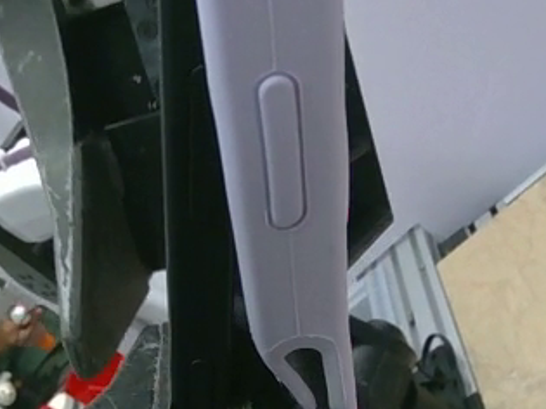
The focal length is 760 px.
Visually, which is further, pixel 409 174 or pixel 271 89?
pixel 409 174

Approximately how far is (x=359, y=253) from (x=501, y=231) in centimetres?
59.2

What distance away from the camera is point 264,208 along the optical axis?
0.083 metres

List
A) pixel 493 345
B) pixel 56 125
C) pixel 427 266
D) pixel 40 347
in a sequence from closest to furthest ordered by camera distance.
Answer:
pixel 56 125, pixel 493 345, pixel 427 266, pixel 40 347

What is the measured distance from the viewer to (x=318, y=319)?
9.5 cm

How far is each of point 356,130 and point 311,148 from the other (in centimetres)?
14.2

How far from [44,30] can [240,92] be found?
6.12 inches

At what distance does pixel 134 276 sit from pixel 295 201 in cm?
13.4

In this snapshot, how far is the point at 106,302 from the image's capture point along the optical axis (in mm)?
186

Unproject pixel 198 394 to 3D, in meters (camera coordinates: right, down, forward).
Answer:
(-0.011, 0.026, 0.103)

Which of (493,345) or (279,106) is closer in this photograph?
(279,106)

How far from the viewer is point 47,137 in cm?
20.2

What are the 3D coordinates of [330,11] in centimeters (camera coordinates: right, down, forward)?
(0.5, -1.8, 7.4)

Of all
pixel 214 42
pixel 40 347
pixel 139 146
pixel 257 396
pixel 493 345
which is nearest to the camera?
pixel 214 42

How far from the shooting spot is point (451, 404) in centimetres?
64.7

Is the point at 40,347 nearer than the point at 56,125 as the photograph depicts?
No

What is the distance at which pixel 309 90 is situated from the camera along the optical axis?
77 millimetres

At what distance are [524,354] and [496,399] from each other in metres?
0.044

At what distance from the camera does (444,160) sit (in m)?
0.833

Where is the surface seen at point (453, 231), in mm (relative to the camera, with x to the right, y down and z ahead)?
(203, 32, 878)

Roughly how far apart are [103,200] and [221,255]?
0.378 feet

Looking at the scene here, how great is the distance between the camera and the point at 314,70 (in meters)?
0.076

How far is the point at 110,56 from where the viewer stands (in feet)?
0.780
